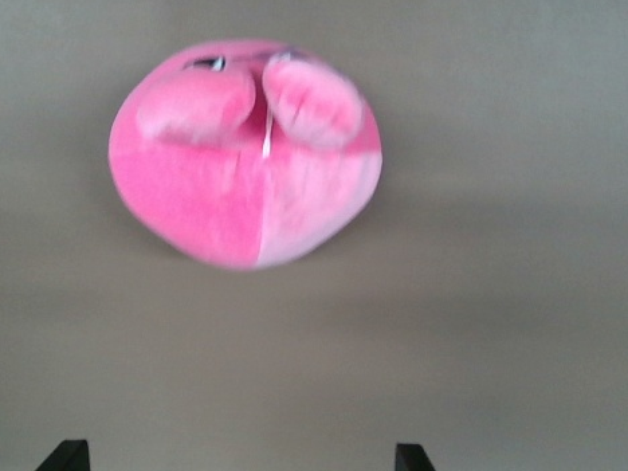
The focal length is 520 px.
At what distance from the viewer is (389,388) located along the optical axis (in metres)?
0.498

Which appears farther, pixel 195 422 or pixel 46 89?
pixel 195 422

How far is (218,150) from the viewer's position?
0.291m

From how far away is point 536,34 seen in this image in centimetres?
42.9

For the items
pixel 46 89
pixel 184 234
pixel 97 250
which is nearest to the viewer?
pixel 184 234

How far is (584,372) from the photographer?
51.6 centimetres

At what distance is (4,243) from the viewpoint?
0.423 m

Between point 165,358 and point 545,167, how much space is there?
1.231ft

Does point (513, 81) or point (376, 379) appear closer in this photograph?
point (513, 81)

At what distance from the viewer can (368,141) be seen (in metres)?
0.342

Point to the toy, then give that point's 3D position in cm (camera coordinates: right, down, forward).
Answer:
(246, 159), at (-3.8, -4.2, 29.2)

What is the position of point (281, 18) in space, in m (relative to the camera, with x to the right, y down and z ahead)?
(-0.026, -0.165, 0.405)

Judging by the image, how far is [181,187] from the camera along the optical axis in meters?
0.308

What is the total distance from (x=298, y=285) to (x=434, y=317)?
13.0 centimetres

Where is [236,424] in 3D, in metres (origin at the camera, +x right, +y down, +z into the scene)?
(-0.075, 0.184, 0.491)

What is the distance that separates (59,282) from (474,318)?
1.232ft

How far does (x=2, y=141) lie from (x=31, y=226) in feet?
0.233

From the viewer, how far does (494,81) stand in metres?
0.435
